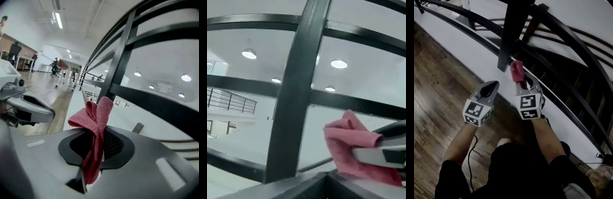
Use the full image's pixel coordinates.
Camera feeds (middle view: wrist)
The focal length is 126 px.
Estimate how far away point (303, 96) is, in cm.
23.8
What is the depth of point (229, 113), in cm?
477.0
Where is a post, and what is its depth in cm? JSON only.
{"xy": [299, 67], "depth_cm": 24.2}
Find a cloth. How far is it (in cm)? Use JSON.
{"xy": [350, 147], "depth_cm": 17.8}
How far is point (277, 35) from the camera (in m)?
4.041
